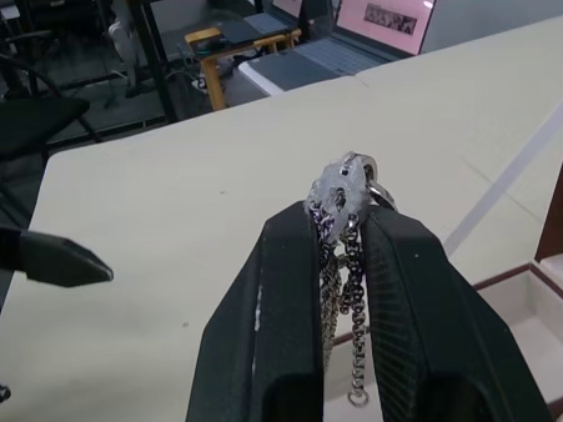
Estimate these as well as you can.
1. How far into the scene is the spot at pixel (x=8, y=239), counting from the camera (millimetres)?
I'd estimate 262 mm.
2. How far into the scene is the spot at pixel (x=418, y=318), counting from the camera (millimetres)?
I'd estimate 66 mm.
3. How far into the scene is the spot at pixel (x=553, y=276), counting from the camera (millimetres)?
I'd estimate 233 mm.
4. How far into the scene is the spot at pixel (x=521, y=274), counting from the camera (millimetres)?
I'd estimate 237 mm.
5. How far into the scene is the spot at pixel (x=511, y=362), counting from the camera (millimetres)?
I'd estimate 64 mm.
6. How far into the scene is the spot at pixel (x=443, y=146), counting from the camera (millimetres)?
I'd estimate 460 mm.
